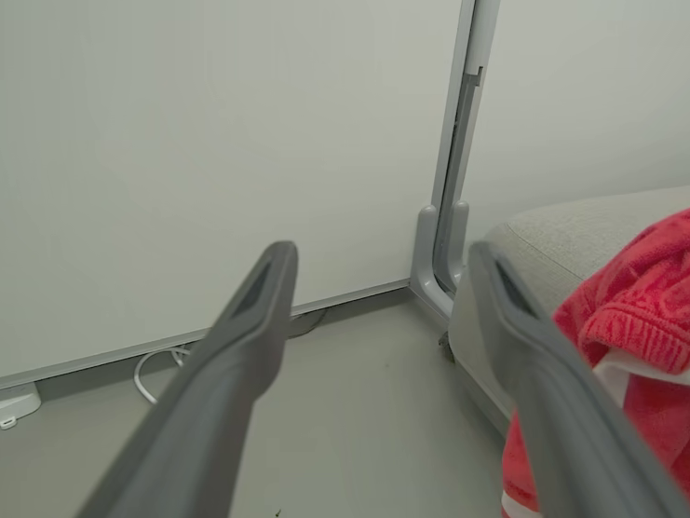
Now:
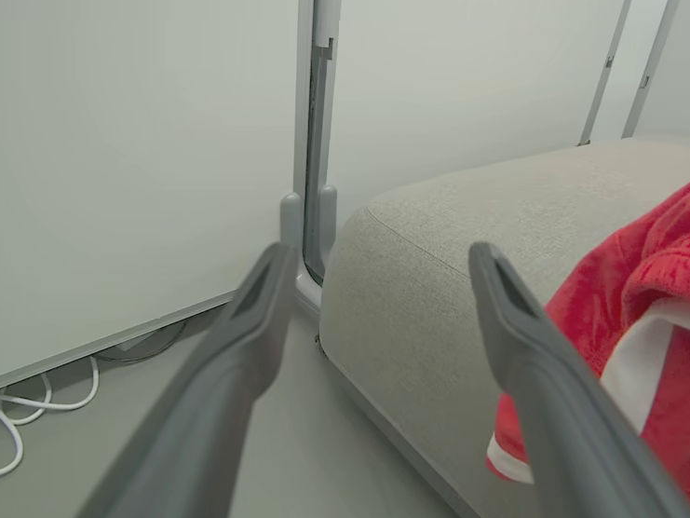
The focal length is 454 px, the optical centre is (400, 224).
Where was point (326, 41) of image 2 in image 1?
[476, 69]
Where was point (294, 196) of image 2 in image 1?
[431, 208]
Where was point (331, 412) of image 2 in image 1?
[450, 411]
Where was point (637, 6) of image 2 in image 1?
out of view
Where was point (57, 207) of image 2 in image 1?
[248, 200]
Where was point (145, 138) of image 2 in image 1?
[320, 149]
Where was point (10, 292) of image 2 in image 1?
[206, 265]
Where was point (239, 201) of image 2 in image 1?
[385, 209]
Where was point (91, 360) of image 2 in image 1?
hidden
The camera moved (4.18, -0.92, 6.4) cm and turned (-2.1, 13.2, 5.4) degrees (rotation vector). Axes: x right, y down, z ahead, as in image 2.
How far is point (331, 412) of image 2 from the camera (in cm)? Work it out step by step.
Same point in image 1: (450, 411)
Lens distortion: small
With the camera's turn undone = (450, 411) rotated by (2.1, -13.2, -5.4) degrees = (362, 391)
Disparity in x = 362 - 331 = 31 px
Pixels from centre = 362 - 400 = -38 px
Depth = (focal length * move right - pixels from centre * move ahead) / disparity = (454 * 4.18 - (-38) * 6.4) / 31 = (1897.72 - (-243.2)) / 31 = 2140.92 / 31 = 69.1 cm
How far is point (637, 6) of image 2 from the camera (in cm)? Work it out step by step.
Same point in image 1: out of view, so can't triangulate
Depth by eye ≈ 132.6 cm
